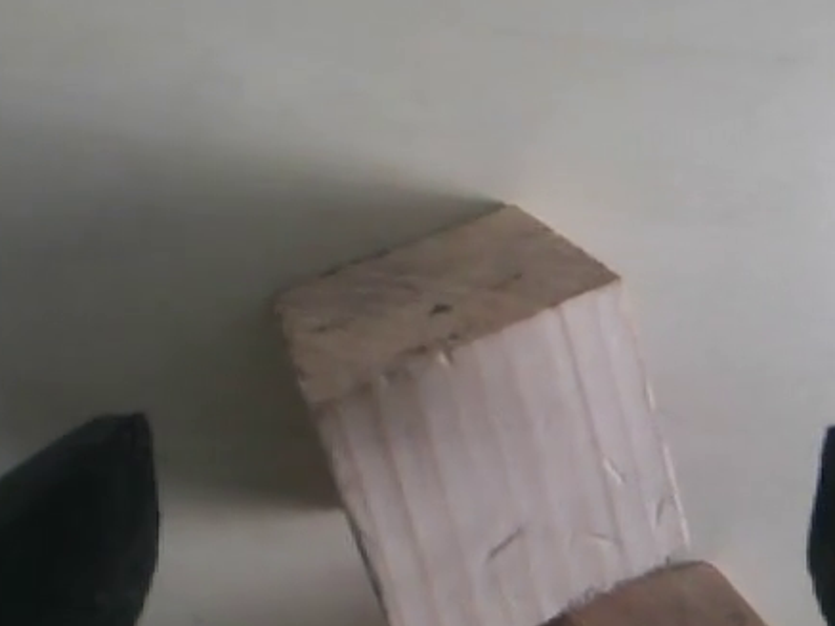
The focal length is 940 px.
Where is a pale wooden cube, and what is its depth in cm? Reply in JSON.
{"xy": [472, 373], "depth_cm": 13.5}
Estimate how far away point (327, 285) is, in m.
0.169
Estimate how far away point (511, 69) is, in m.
0.175
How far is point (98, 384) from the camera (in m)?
0.166
